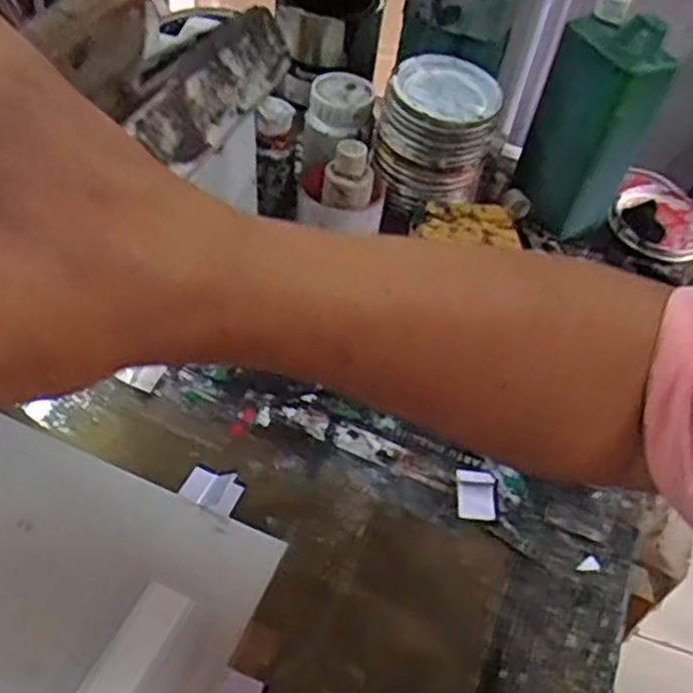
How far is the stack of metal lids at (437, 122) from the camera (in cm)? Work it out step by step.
Endpoints: (437, 54), (438, 201)
Real size ≈ 13.4 cm
Size in pixels = √((438 − 437)² + (201 − 54)²) = 147 px
Focal length ≈ 760 px
Distance from the camera = focal length × real size / size in pixels = 760 × 13.4 / 147 = 69.3 cm
